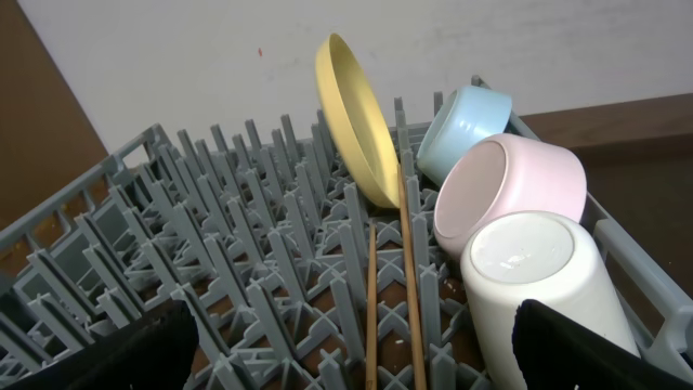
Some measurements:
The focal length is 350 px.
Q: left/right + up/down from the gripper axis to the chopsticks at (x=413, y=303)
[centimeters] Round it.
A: 4 cm right; 10 cm down
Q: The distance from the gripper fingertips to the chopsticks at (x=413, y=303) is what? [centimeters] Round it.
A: 15 cm
